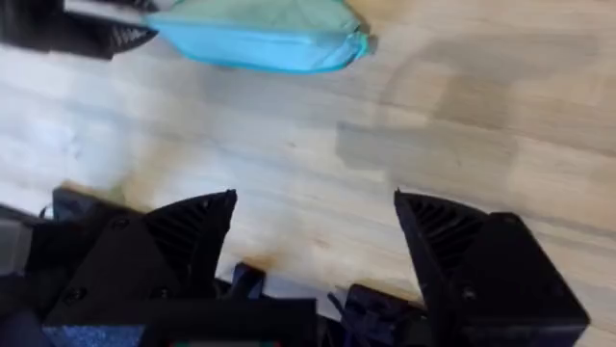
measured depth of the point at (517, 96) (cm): 37.4
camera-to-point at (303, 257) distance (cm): 49.3
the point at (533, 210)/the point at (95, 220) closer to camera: point at (533, 210)
